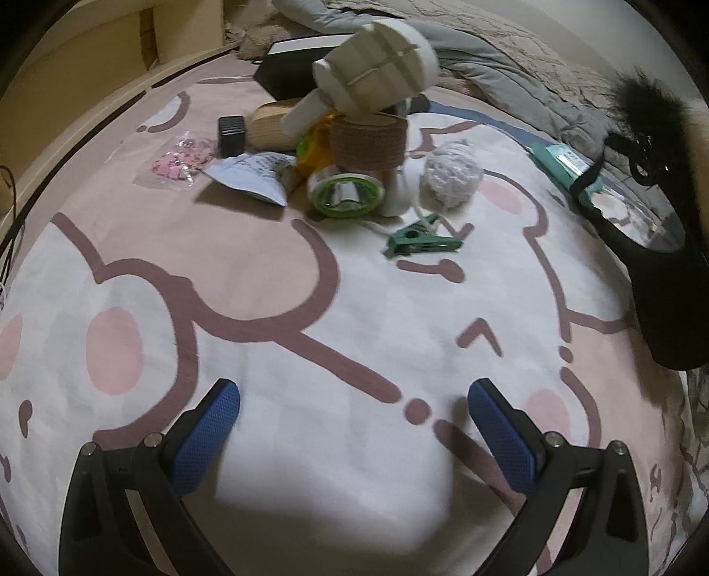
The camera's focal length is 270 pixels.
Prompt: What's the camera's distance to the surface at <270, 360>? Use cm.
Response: 12.2

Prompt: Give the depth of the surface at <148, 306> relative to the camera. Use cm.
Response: 12.0

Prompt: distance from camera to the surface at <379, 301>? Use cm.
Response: 15.0

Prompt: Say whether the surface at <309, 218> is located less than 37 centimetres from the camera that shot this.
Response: Yep

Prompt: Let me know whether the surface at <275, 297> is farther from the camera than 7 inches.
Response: Nope

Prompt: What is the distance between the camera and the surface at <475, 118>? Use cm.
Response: 31.3

